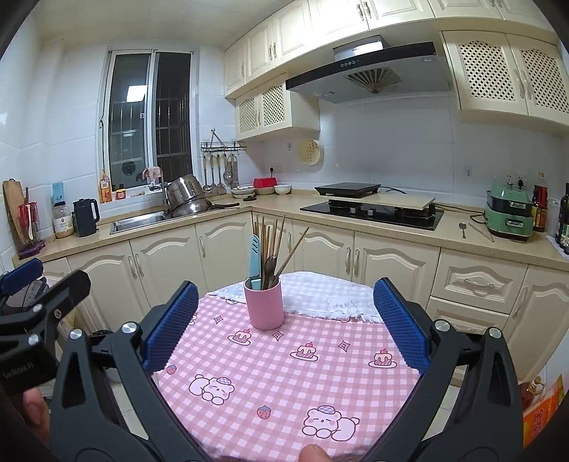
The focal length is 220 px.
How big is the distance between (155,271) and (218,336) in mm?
935

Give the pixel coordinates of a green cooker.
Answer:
(510, 211)

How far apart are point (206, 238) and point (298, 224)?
0.597 m

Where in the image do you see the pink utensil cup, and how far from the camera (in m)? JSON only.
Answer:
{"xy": [264, 302], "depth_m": 0.434}

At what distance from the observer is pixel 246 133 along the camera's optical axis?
186.8cm

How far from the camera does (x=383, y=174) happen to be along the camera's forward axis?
53.77 inches

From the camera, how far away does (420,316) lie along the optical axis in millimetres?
75

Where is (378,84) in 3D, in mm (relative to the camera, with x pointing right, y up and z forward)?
(531, 778, 1019)

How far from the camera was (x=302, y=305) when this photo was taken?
53.7 centimetres

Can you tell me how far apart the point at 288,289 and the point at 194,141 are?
169.4 cm

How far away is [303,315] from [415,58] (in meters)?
1.054

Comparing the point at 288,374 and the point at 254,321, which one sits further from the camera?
the point at 254,321

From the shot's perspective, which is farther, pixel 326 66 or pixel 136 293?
pixel 136 293

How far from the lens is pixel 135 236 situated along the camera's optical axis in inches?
40.19

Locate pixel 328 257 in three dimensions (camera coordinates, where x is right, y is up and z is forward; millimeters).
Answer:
(220, -203, 1118)

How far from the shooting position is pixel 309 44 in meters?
1.027

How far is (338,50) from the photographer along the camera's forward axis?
967 millimetres

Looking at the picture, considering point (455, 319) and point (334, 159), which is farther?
point (334, 159)

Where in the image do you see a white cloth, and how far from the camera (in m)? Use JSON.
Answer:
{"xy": [320, 295], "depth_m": 0.572}

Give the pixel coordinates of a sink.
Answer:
[137, 222]

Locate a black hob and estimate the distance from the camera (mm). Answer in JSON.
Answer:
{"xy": [370, 211], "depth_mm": 1003}

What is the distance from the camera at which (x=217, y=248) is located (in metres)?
1.400
